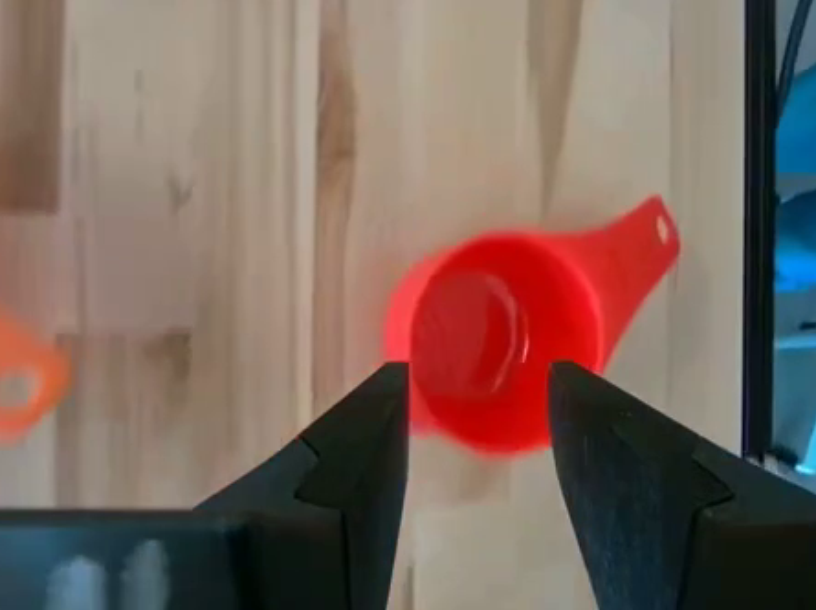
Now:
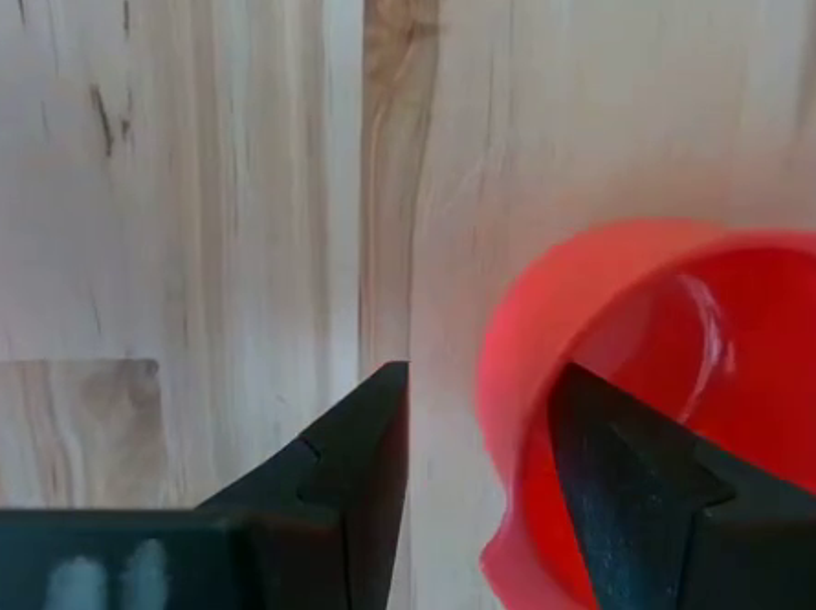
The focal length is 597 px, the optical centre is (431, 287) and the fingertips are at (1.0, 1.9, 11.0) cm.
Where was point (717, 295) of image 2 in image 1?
[513, 294]
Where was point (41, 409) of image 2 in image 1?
[116, 365]
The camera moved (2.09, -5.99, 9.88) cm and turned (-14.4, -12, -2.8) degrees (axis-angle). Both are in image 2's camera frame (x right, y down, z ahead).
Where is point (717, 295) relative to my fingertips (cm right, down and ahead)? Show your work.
Match in image 1: (513, 294)
Lens distortion: small
With the camera's turn undone = (513, 294) rotated by (14.4, 12, 2.8) degrees = (655, 145)
Shift in y = 145 − 295 = -150 px
Pixels from centre = 145 − 287 = -142 px
Depth = (focal length × move down − pixels from centre × move ahead) ÷ shift = (597 × (-5.99) − (-142) × 9.88) ÷ (-150) = (-3576.03 − (-1402.96)) ÷ (-150) = -2173.07 ÷ (-150) = 14.5 cm
Right of the camera = (x − centre x) × depth ÷ focal length = (717 − 431) × 14.5 ÷ 597 = 6.9 cm
Down from the camera = (y − centre y) × depth ÷ focal length = (295 − 287) × 14.5 ÷ 597 = 0.2 cm
From the fingertips = (right, down, depth) − fingertips = (6.9, 0.2, 14.5) − (1.0, 1.9, 11.0) = (5.9, -1.7, 3.5) cm
Between the fingers? no
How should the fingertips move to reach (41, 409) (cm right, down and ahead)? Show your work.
Match in image 1: (116, 365)
Lens distortion: small
With the camera's turn undone = (116, 365) rotated by (14.4, 12, 2.8) degrees = (262, 202)
Shift in x = 262 − 41 = 221 px
Pixels from centre = 262 − 431 = -169 px
Depth = (focal length × move right − pixels from centre × move ahead) ÷ shift = (597 × 2.09 − (-169) × 9.88) ÷ 221 = (1247.73 − (-1669.72)) ÷ 221 = 2917.45 ÷ 221 = 13.2 cm
Right of the camera = (x − centre x) × depth ÷ focal length = (41 − 431) × 13.2 ÷ 597 = -8.6 cm
Down from the camera = (y − centre y) × depth ÷ focal length = (409 − 287) × 13.2 ÷ 597 = 2.7 cm
From the fingertips = (right, down, depth) − fingertips = (-8.6, 2.7, 13.2) − (1.0, 1.9, 11.0) = (-9.6, 0.8, 2.2) cm
Between the fingers? no
